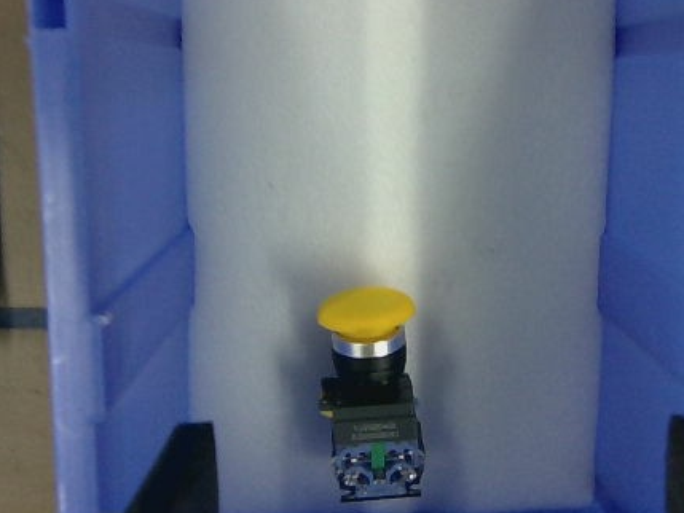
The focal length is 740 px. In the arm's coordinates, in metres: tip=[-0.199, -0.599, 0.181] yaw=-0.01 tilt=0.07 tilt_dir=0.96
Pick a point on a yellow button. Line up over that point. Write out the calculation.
Yellow button: pixel (367, 313)
Going straight down, the gripper lands at: (400, 296)
Error right in the image: about -0.013 m
Error up in the image: about -0.005 m
Image right, in the arm's axes = (cos(yaw), sin(yaw)) = (cos(-0.01), sin(-0.01)) = (1.000, -0.010)
Image up, in the arm's axes = (-sin(yaw), cos(yaw)) = (0.010, 1.000)
Move = error right * image right + error up * image up = -0.013 * (1.000, -0.010) + (-0.005) * (0.010, 1.000) = (-0.013, -0.005) m
Target = tip + move = (-0.199, -0.599) + (-0.013, -0.005) = (-0.212, -0.604) m
Distance to move = sqrt((-0.013)^2 + (-0.005)^2) = 0.014 m
Lined up before the move (within 0.02 m)? 0.014 < 0.02, so yes
